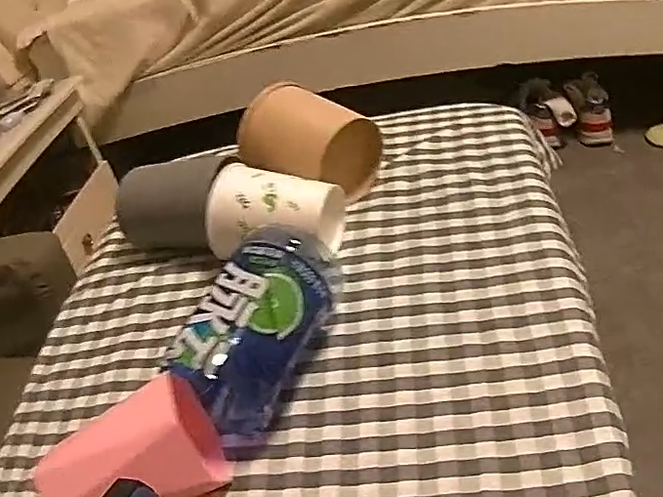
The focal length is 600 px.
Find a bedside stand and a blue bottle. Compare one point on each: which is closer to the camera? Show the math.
Bedside stand: pixel (71, 175), depth ≈ 124.3 cm
Blue bottle: pixel (250, 333), depth ≈ 29.6 cm
Compare the depths: 29.6 < 124.3
Closer: blue bottle
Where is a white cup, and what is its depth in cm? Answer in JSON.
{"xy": [245, 196], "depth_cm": 39.0}
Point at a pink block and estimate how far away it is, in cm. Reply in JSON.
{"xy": [158, 439], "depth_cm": 26.0}
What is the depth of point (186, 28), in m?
1.175
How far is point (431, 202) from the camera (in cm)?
44.9
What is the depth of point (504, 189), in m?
0.444
